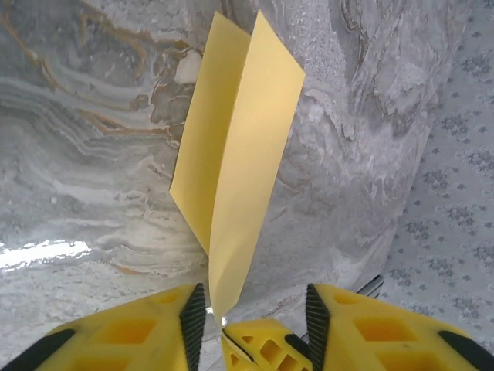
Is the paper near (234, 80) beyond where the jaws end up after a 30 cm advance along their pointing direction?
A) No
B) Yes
A
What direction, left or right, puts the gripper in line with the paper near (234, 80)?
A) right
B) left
B
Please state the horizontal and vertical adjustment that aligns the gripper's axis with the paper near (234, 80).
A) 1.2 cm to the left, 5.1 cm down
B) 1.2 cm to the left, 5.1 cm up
B
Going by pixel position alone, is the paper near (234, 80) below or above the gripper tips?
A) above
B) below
A
